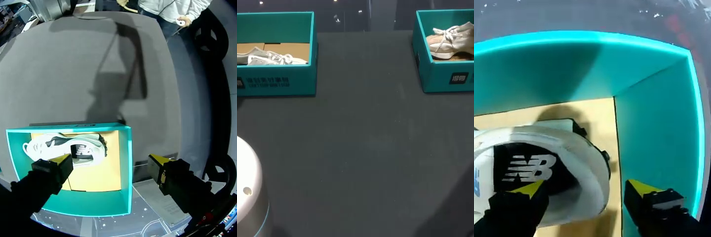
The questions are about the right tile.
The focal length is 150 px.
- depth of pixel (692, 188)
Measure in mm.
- The camera is 84 millimetres from pixel (692, 188).
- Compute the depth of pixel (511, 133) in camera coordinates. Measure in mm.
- 91 millimetres or so.
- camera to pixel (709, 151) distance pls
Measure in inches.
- 11.5 inches from the camera.
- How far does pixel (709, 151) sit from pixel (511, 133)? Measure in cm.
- Around 41.6 centimetres, point to point.
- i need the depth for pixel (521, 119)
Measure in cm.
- Looks like 17.3 centimetres.
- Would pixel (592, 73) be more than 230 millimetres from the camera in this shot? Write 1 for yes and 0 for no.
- 0
